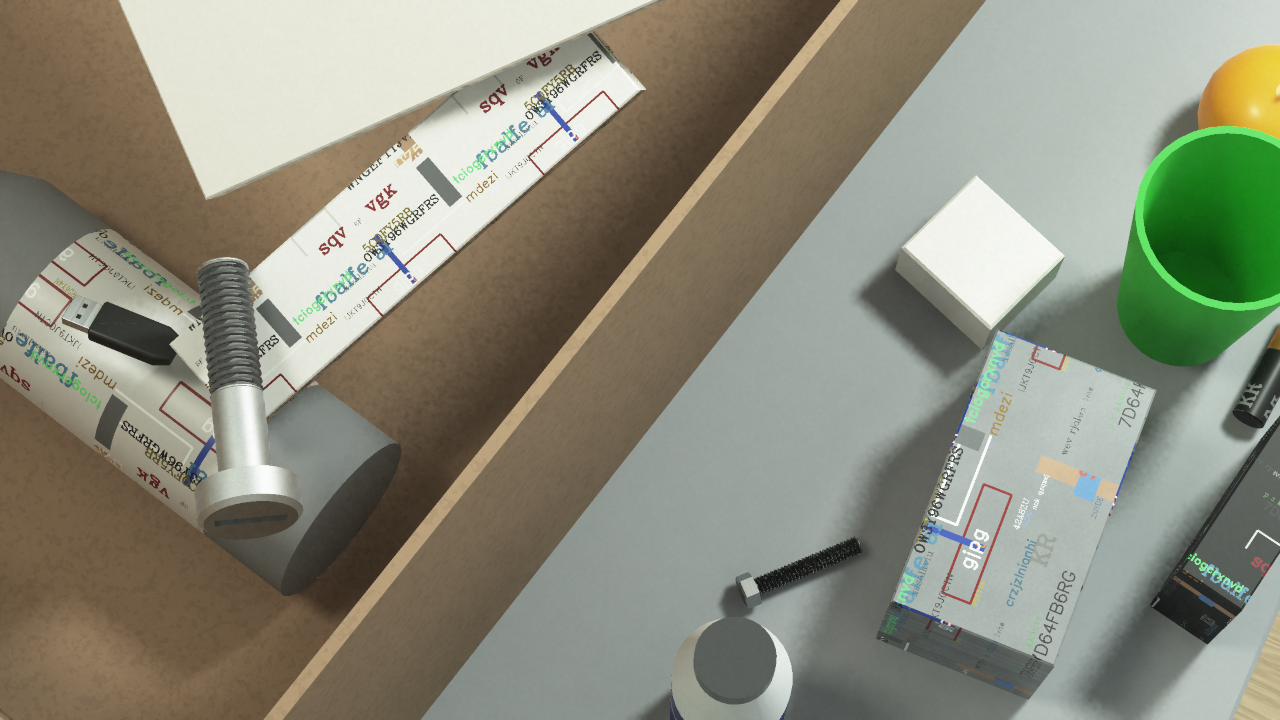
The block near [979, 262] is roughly 5.3 cm across.
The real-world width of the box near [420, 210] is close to 4.6 cm.
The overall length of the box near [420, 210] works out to 17.4 cm.
